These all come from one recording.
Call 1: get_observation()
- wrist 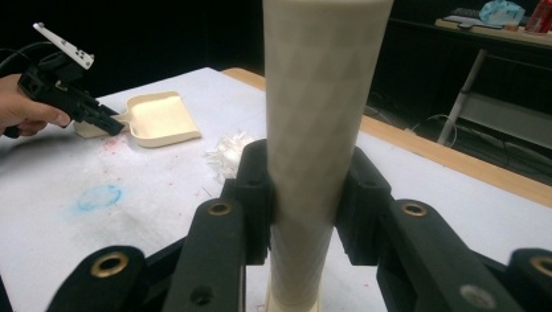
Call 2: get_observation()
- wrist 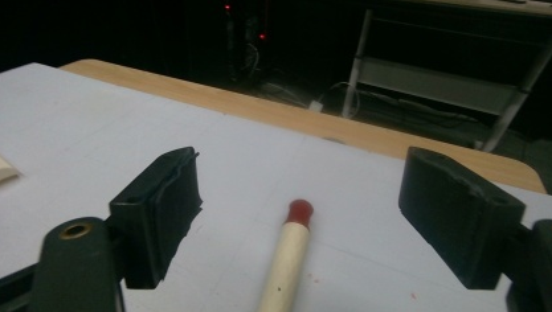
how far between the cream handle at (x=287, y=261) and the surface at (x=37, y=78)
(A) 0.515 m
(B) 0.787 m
A
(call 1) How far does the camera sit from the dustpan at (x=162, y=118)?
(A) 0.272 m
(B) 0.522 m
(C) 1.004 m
B
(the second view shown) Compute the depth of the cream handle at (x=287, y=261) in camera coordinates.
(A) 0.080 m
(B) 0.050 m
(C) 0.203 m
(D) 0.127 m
C
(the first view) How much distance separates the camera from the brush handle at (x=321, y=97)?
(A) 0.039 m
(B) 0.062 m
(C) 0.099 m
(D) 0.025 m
B
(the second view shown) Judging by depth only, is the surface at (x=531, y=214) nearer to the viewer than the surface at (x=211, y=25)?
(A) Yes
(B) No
A
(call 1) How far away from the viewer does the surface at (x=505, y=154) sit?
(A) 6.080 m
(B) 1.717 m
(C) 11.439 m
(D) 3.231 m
B
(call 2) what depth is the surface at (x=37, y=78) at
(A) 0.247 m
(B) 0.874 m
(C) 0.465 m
C
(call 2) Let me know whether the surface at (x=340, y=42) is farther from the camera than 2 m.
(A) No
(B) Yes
A
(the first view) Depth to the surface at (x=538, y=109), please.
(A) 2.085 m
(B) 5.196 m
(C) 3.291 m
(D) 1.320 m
D
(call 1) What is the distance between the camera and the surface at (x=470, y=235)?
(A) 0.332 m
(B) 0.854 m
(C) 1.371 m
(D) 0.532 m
A
